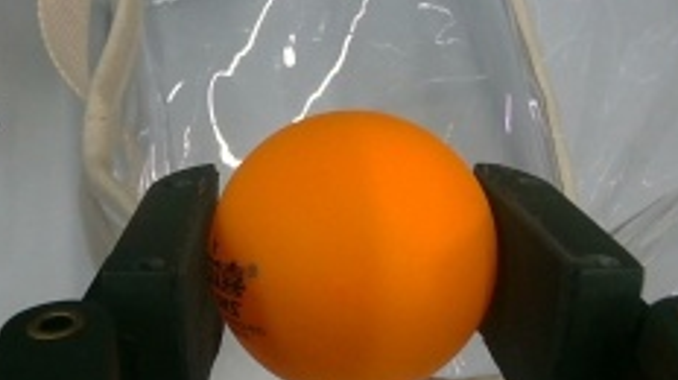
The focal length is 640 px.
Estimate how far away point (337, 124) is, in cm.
9.6
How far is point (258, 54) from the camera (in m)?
0.372
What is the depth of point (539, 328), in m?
0.083
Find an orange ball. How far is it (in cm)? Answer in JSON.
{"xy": [355, 223], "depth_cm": 8.6}
